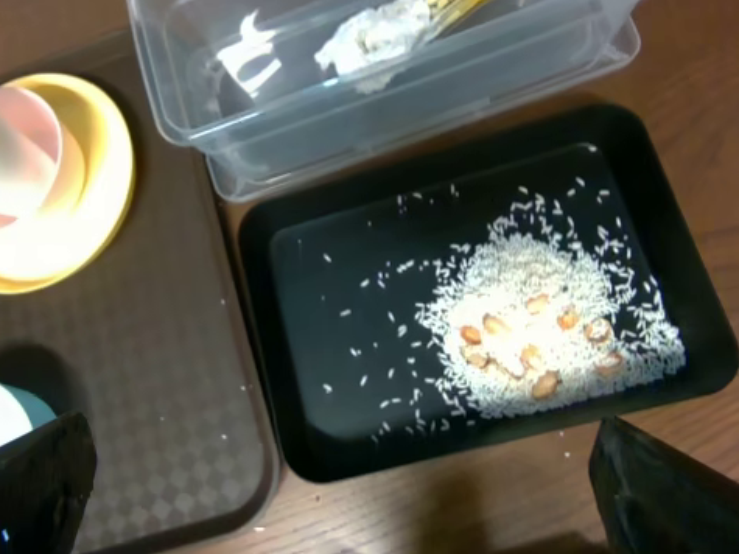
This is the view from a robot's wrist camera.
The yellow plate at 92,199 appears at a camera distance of 388 millimetres.
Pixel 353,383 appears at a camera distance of 345 millimetres.
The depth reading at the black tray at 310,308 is 358 millimetres.
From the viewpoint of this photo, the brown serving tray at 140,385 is 360 millimetres away.
